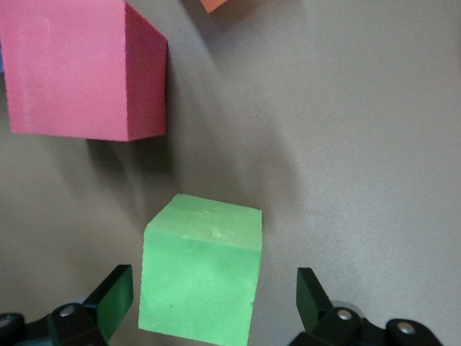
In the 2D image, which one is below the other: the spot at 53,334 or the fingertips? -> the spot at 53,334
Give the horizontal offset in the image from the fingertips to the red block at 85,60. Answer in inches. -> left 2.2in
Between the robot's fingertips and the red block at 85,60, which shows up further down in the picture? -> the robot's fingertips
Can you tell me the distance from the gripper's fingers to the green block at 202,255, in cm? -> approx. 3.7cm
